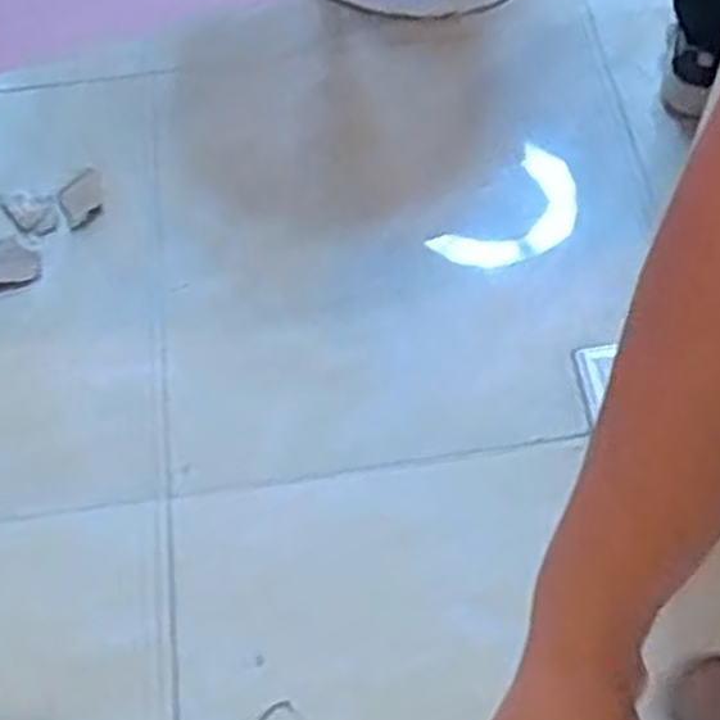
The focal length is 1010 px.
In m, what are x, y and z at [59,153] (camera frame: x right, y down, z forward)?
(-0.360, -0.249, 1.225)

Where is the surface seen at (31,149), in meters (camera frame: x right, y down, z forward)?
(-0.387, -0.249, 1.203)

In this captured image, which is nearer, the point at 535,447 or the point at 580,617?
the point at 580,617

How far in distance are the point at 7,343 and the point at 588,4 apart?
0.810 metres

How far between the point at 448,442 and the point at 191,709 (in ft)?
1.139

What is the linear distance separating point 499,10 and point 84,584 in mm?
846

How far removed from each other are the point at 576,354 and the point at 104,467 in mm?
493

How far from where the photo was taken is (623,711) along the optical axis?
1.312ft

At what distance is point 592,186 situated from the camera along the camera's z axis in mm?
1204

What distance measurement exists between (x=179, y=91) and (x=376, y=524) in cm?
54.4

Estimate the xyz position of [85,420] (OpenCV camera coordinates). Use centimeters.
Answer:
(-27.7, 6.0, 104.2)

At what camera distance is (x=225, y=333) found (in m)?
1.114

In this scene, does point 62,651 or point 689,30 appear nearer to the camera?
point 62,651

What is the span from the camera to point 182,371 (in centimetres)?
108.8

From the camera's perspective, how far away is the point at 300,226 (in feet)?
3.895

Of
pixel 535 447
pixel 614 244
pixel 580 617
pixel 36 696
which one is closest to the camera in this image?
pixel 580 617

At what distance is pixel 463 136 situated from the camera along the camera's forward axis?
4.088 feet

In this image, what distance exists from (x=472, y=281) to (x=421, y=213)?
112 mm

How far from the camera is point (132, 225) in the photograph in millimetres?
1141

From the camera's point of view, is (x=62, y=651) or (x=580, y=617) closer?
(x=580, y=617)

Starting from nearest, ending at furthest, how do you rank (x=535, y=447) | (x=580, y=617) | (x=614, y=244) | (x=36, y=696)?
(x=580, y=617) < (x=36, y=696) < (x=535, y=447) < (x=614, y=244)

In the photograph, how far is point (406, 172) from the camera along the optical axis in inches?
47.84

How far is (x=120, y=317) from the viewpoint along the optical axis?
3.626 feet
